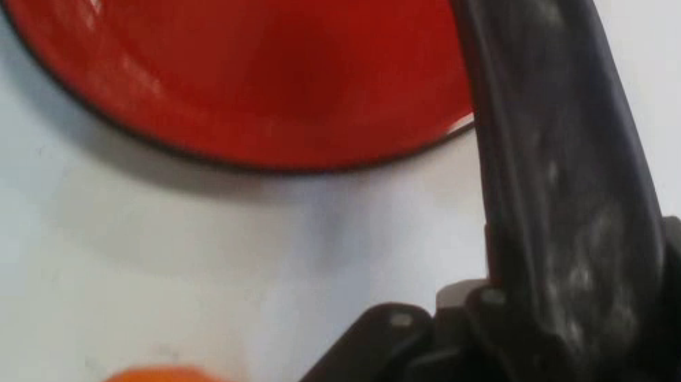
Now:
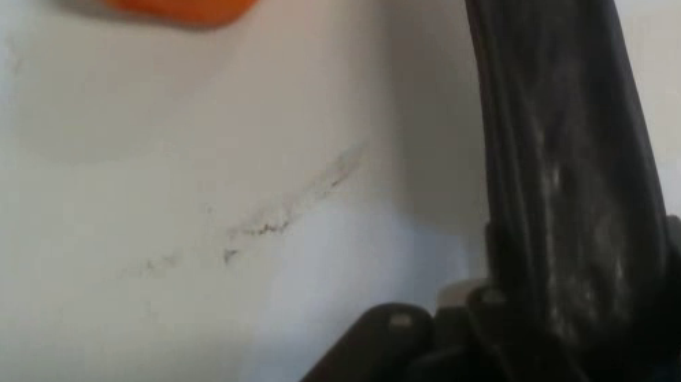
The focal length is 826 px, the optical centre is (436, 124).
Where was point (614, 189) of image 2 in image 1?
moved
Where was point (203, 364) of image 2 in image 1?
out of view
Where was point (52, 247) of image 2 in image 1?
out of view
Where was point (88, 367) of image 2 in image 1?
out of view
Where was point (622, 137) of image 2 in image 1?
moved
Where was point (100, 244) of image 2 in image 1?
out of view
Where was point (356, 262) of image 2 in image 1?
out of view
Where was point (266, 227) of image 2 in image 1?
out of view
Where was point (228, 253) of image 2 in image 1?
out of view
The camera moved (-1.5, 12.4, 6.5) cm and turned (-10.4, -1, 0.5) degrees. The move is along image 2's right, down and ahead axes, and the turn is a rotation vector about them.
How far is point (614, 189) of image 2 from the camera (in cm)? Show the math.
In image 1: it moved, so can't triangulate
Depth by eye ≈ 16.7 cm
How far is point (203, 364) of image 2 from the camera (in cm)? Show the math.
In image 1: out of view, so can't triangulate
Depth by eye ≈ 22.7 cm
